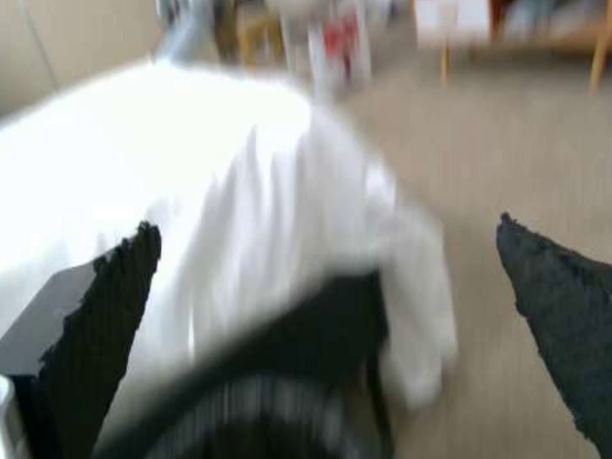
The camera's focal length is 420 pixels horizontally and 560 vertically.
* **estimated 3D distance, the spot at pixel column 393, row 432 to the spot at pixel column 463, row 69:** 179.3cm
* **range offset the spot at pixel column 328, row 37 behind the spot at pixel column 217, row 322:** 203.8cm
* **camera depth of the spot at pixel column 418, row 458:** 73.4cm
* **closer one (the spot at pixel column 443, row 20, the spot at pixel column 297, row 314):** The spot at pixel column 297, row 314
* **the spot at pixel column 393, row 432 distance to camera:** 78.8cm
